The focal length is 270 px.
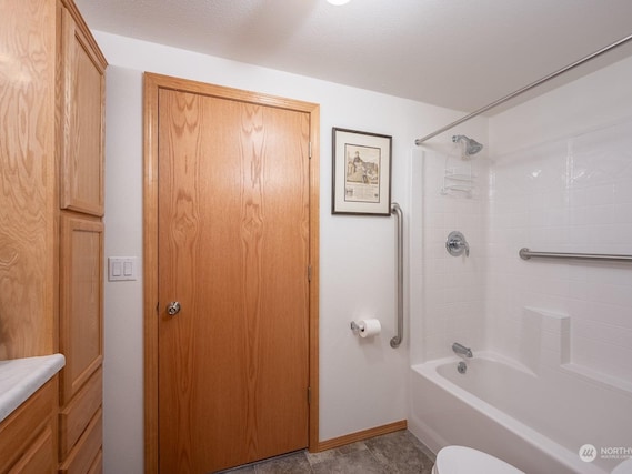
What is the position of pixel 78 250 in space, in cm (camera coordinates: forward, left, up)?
(99, 89, -5)

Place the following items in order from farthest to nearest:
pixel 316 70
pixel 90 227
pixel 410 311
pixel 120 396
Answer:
pixel 410 311
pixel 316 70
pixel 120 396
pixel 90 227

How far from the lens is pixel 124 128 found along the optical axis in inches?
51.2

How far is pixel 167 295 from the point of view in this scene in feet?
4.45

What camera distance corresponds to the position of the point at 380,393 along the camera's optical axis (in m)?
1.82

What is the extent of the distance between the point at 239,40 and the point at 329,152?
734 mm

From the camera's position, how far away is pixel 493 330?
213 centimetres

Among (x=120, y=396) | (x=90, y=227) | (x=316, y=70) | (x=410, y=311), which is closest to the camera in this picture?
(x=90, y=227)

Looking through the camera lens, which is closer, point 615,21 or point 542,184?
point 615,21

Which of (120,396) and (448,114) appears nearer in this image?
(120,396)

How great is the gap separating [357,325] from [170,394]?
109 centimetres

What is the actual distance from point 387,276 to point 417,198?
1.97 feet

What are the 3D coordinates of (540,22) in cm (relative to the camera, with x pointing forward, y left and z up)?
(123, -101, 96)

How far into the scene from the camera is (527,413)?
1.77 meters

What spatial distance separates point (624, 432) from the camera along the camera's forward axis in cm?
139

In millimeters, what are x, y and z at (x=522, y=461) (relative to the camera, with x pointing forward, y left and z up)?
(1203, -904, -984)

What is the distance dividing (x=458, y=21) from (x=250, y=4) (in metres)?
0.92

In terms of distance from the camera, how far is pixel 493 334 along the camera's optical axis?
6.99 feet

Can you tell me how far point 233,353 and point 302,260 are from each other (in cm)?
64

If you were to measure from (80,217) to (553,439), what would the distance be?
8.90 ft

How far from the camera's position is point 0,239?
810 millimetres

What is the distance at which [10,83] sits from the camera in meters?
0.82
